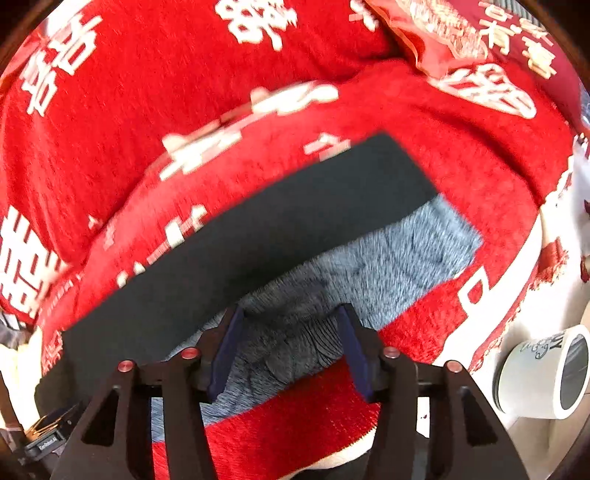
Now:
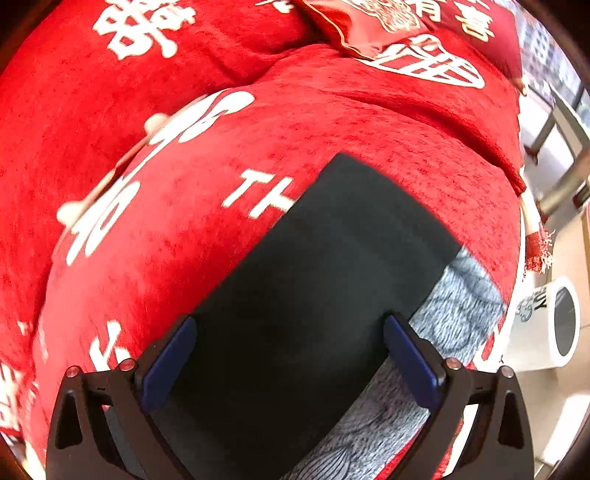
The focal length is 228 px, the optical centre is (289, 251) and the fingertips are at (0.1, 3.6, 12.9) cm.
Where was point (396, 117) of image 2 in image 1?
[439, 123]
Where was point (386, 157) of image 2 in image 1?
[417, 144]
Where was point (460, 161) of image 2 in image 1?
[480, 159]
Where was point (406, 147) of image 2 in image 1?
[436, 141]
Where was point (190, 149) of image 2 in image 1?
[285, 121]
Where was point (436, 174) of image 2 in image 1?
[453, 159]
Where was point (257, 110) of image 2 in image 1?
[340, 103]
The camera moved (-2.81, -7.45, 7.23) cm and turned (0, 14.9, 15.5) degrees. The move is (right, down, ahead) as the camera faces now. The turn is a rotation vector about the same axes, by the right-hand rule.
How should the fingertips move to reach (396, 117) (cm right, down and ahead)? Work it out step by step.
Same point in image 1: (439, 123)
Lens distortion: too large to triangulate
Estimated depth ≈ 20.1 cm
Right of the camera ≈ 11.9 cm
Down from the camera ≈ -14.8 cm
From the fingertips = (right, down, depth) - fingertips = (11.9, -14.8, 20.1) - (0.1, 3.6, 12.9) = (11.8, -18.4, 7.2) cm
Would the fingertips close on that exact spot? no
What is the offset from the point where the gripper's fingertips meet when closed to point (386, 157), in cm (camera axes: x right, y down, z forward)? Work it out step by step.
Same point in image 1: (417, 144)
Lens distortion: too large to triangulate
Estimated depth ≈ 16.7 cm
Right of the camera ≈ 8.1 cm
Down from the camera ≈ -7.8 cm
From the fingertips = (right, down, depth) - fingertips = (8.1, -7.8, 16.7) - (0.1, 3.6, 12.9) = (8.0, -11.4, 3.8) cm
Would the fingertips close on that exact spot? no
